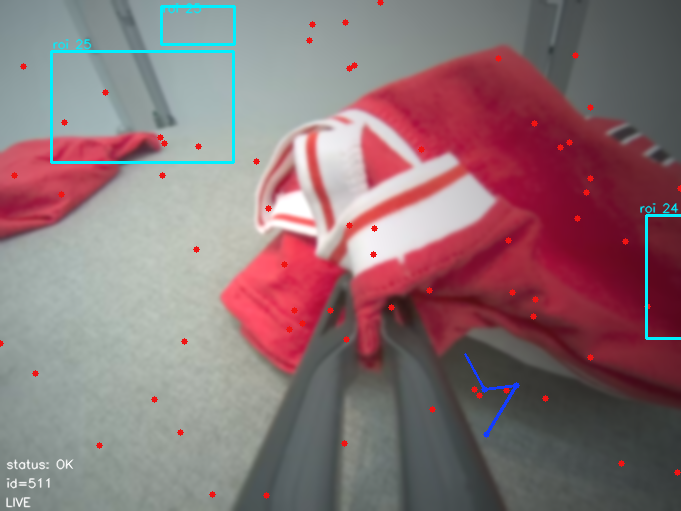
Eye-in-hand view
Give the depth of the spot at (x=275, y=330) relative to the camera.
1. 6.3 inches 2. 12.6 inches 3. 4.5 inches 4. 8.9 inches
1.

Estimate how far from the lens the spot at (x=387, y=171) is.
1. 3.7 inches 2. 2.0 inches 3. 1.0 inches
1.

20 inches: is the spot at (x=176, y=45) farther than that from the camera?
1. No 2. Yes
2.

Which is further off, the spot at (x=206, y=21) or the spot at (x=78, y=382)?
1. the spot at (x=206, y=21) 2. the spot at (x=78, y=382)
1.

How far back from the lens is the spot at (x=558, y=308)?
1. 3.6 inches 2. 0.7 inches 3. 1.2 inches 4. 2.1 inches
1.

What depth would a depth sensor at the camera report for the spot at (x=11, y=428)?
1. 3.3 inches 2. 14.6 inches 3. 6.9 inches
3.

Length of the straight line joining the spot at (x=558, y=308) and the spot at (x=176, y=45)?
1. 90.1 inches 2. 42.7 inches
2.

